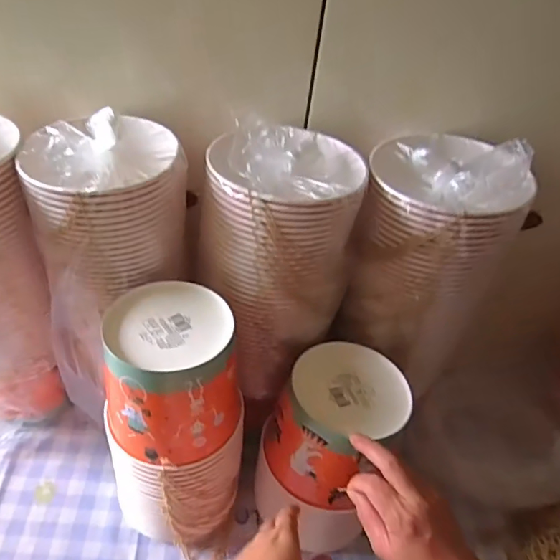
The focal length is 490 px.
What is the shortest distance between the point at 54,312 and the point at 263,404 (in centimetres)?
29.9

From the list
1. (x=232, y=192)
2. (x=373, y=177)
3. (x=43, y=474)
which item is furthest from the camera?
(x=43, y=474)

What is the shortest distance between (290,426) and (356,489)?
0.103 m

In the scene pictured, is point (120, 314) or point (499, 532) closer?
point (120, 314)

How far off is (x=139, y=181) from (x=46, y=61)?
283 mm

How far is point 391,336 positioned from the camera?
591 millimetres

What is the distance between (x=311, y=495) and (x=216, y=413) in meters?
0.166

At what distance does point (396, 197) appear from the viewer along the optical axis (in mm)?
509

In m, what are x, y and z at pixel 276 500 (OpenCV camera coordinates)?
(-0.006, 0.311, 0.670)

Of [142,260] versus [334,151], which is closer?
[142,260]

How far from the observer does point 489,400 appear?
0.832 metres

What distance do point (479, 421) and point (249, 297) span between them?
510 millimetres

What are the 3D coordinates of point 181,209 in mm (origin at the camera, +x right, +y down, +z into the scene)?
(-111, -77, 532)

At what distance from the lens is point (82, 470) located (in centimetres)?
67.3

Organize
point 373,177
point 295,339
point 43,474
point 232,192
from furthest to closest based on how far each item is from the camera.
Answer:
1. point 43,474
2. point 295,339
3. point 373,177
4. point 232,192

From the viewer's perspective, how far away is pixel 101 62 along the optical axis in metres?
0.628

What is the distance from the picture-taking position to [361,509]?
46.9 cm

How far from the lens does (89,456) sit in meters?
0.691

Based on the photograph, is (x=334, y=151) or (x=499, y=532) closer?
(x=334, y=151)

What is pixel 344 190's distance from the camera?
0.486 meters

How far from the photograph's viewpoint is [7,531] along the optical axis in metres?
0.596

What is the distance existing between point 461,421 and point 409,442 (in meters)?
0.165

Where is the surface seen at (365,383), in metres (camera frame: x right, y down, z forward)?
(0.095, 0.120, 0.563)
